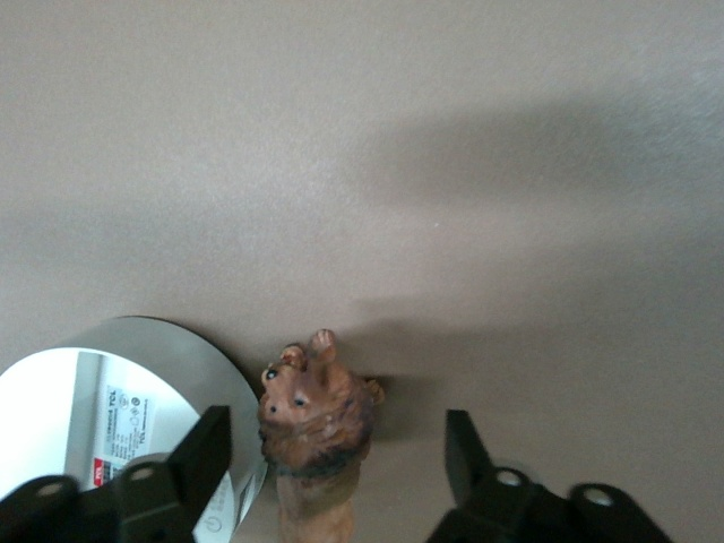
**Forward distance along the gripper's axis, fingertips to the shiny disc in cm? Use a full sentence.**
For the fingertips to be even with the shiny disc, the arm must advance 0.8 centimetres.

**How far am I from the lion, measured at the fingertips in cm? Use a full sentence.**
The distance from the fingertips to the lion is 5.3 centimetres.

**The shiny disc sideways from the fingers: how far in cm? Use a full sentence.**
Seen from the wrist camera, the shiny disc is offset from the fingertips by 8.0 centimetres left.

